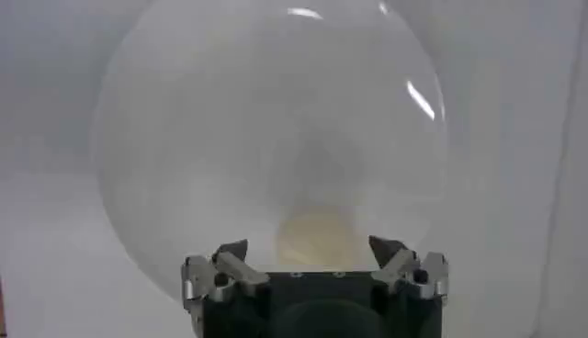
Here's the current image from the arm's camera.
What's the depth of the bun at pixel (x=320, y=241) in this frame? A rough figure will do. 286 mm
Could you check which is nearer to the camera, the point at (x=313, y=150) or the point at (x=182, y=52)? The point at (x=182, y=52)
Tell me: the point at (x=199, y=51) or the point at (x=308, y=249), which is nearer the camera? The point at (x=199, y=51)
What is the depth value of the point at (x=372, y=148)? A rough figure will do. 293 mm
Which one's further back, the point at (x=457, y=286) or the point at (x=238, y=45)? The point at (x=457, y=286)
